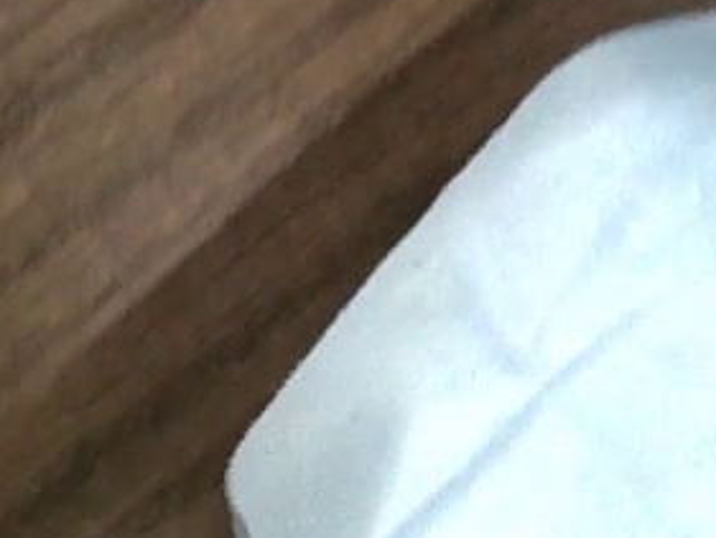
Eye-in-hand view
Pixel [54, 416] lies at roughly 118 millimetres from the camera.
Along the camera's viewing axis, pixel [510, 373] is 136 millimetres out.
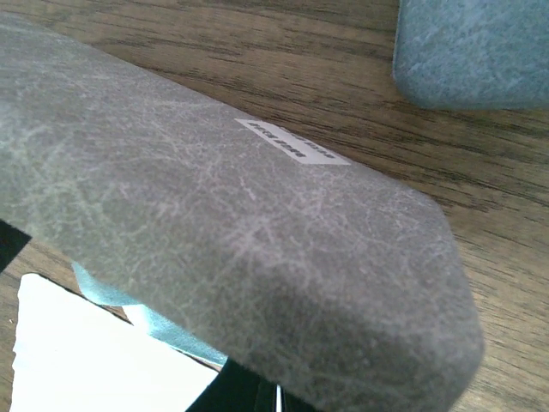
Pixel [400, 223] lies at roughly 63 millimetres from the camera.
Along the camera's viewing axis, pixel [27, 249] is 176 millimetres out.
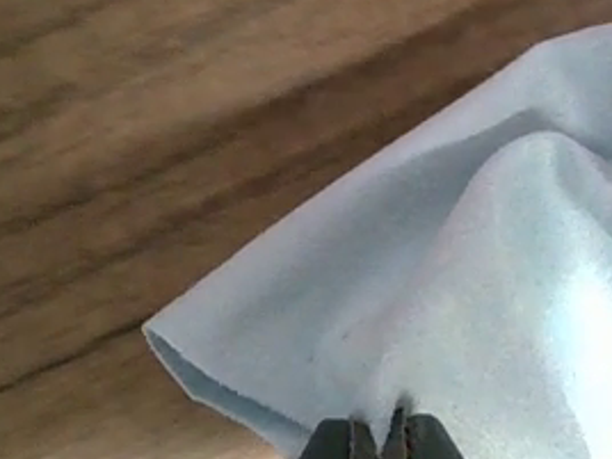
Pixel [256, 119] lies at roughly 135 millimetres from the camera.
Along the camera's viewing axis, pixel [387, 42] is 137 millimetres out.
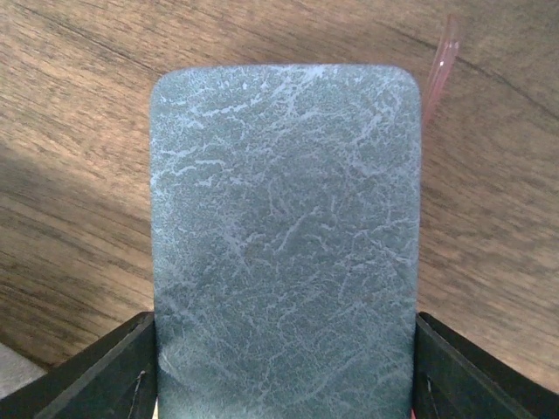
Pixel [65, 350] lies at roughly 130 millimetres from the camera.
Along the camera's viewing axis, pixel [285, 177] is 80 millimetres out.
